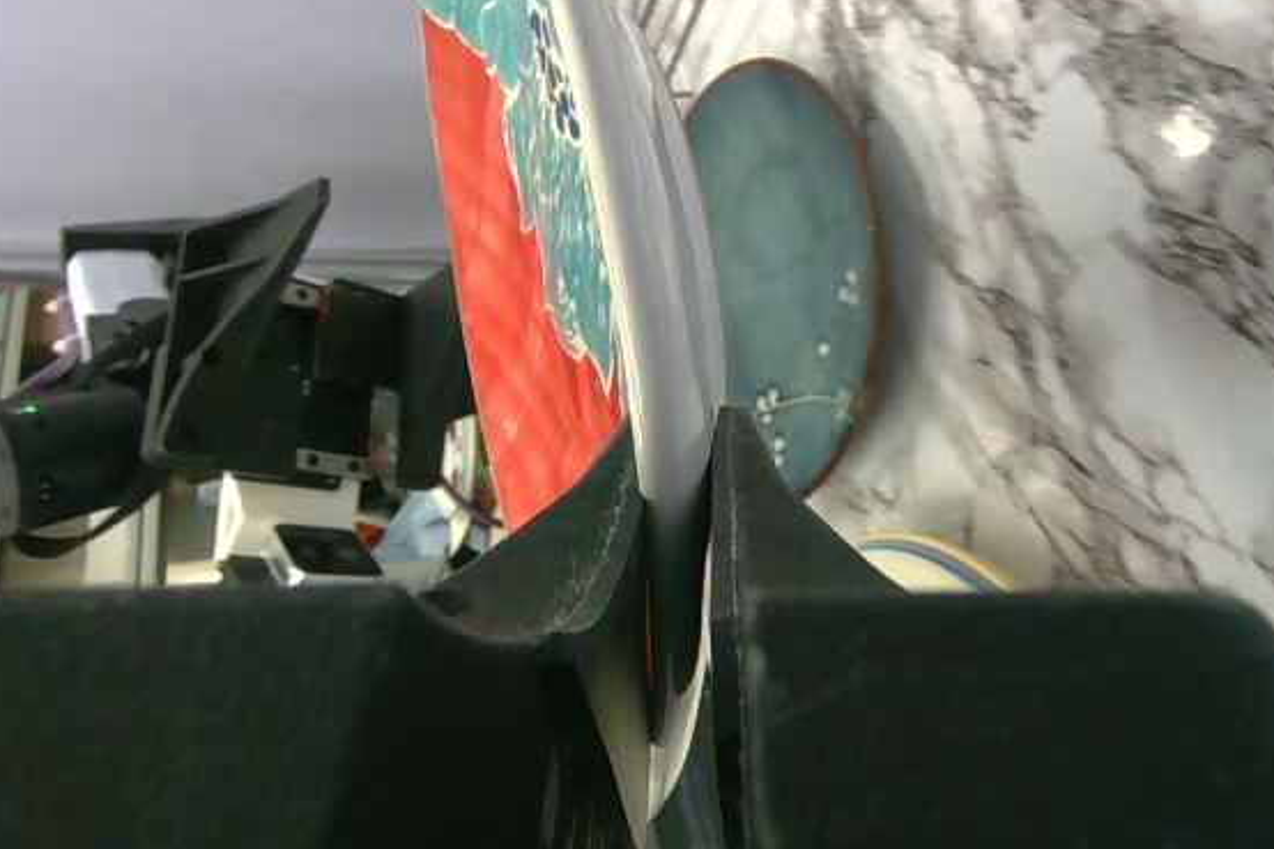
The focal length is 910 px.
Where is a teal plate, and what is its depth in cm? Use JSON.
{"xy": [783, 176], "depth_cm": 42.5}
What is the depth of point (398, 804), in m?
0.03
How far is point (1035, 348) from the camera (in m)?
0.31
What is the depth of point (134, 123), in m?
0.76
